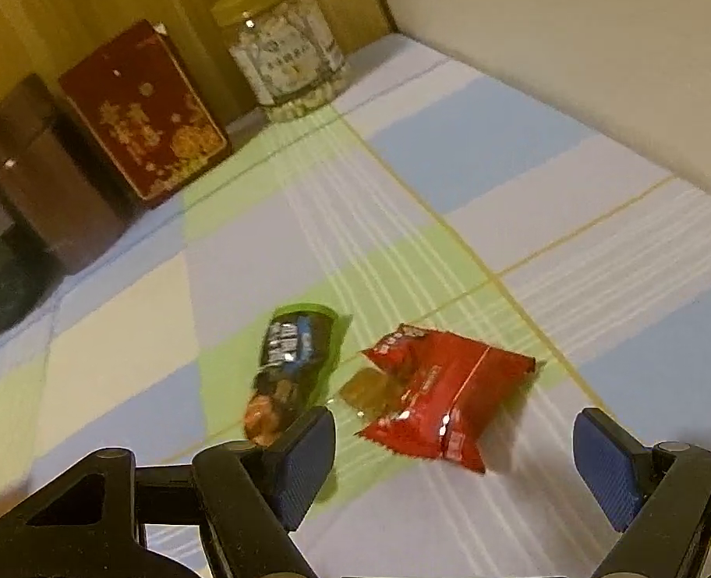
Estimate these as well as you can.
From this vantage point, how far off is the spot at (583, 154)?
Approximately 0.324 m
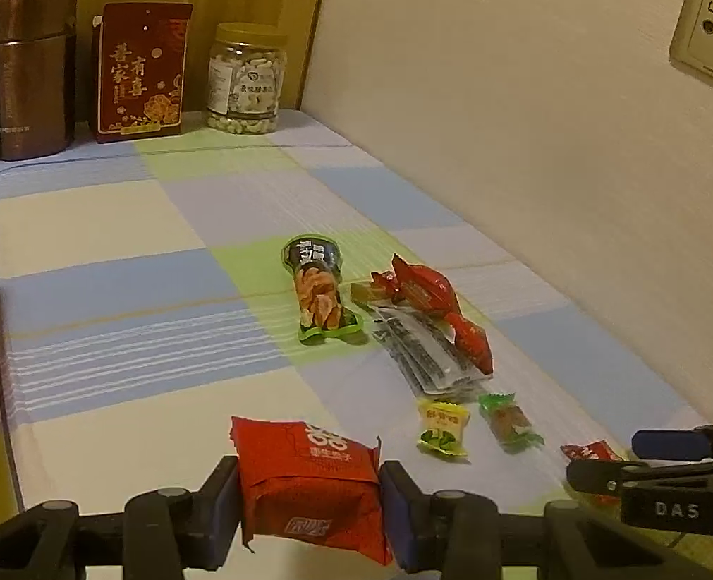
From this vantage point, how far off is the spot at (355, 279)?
Approximately 0.418 m
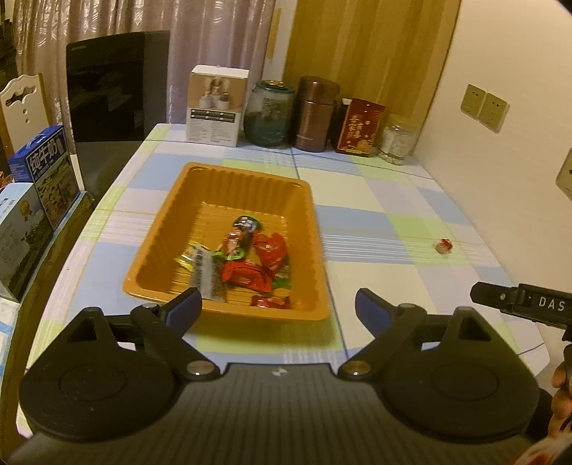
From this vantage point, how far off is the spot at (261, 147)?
Approximately 0.667 m
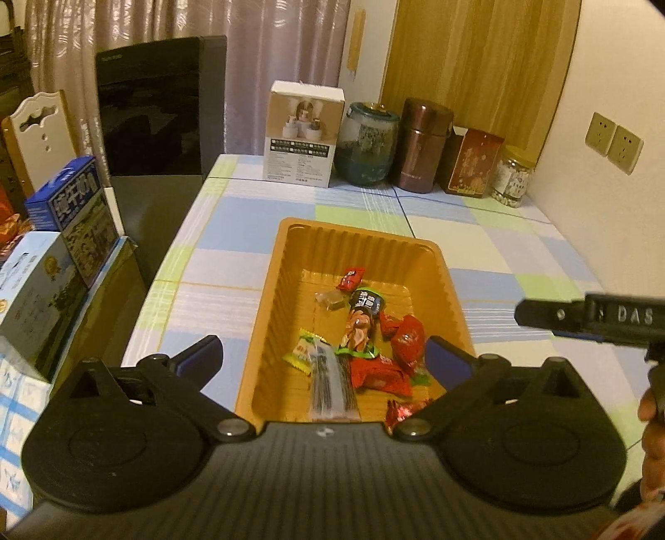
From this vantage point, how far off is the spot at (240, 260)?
Approximately 0.414 m
